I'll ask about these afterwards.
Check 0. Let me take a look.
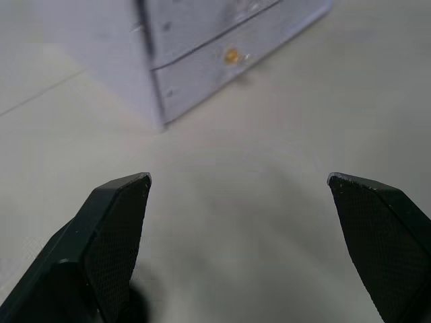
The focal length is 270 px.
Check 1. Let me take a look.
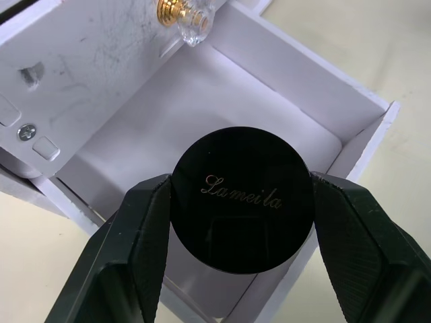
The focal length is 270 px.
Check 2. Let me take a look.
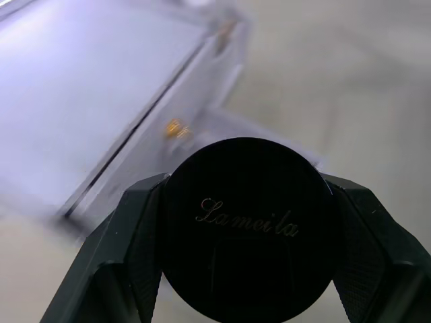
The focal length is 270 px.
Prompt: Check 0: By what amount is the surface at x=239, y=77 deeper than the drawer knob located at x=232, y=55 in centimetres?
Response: 4.3 cm

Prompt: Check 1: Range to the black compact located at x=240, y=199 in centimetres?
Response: 9.0 cm

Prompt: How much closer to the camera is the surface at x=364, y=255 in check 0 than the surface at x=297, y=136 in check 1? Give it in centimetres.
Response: 9.3 cm

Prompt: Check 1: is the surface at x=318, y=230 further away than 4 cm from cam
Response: yes

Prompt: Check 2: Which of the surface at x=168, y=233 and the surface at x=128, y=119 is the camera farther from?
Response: the surface at x=128, y=119

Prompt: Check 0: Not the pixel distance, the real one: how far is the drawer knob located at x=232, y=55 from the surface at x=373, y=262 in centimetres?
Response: 20.1 cm

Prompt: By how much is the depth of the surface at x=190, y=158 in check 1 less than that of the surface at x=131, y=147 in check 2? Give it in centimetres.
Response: 5.2 cm

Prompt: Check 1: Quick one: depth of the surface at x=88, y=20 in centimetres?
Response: 8.0 cm

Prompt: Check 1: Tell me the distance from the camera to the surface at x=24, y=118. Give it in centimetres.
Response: 7.7 cm

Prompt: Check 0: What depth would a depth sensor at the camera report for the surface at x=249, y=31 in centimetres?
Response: 22.5 cm

